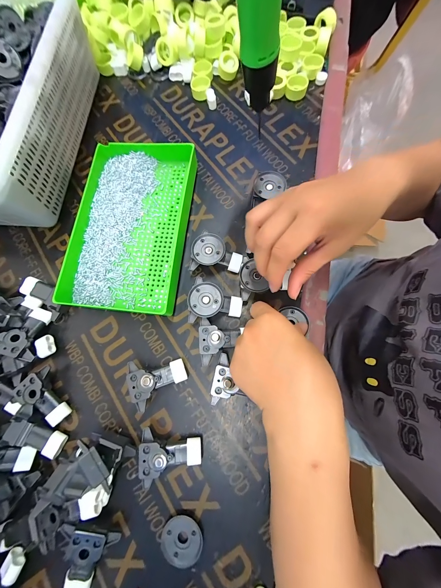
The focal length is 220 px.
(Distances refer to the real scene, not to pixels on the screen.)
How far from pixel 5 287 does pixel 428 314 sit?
1.765 ft

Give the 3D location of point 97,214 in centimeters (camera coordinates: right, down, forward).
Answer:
(-17.6, -11.3, 31.2)

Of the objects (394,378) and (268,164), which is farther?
(268,164)

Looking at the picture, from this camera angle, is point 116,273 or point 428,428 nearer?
point 428,428

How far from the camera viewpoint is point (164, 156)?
0.328m

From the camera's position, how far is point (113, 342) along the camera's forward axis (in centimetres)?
29.2

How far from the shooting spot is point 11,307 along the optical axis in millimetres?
286

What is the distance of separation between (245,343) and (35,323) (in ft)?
0.922

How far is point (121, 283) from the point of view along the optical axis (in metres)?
0.295

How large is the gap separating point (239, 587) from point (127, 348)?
0.894 feet

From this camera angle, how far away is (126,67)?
0.401 m

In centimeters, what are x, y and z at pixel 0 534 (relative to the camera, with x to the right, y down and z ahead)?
(-24.0, 26.3, 23.8)

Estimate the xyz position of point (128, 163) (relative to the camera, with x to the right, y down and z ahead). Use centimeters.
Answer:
(-13.6, -19.3, 32.1)

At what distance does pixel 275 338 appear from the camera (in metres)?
0.180

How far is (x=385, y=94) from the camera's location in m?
0.664

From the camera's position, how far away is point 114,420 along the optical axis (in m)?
0.271

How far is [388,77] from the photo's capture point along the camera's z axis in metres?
0.646

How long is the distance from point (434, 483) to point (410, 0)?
4.110 ft

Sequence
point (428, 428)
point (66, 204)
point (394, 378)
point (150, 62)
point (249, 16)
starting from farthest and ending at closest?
point (150, 62) > point (66, 204) > point (394, 378) > point (428, 428) > point (249, 16)

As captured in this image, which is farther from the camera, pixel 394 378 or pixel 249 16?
pixel 394 378

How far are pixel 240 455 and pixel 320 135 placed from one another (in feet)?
1.511

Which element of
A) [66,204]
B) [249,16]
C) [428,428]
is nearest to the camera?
[249,16]

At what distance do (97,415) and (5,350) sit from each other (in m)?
0.133
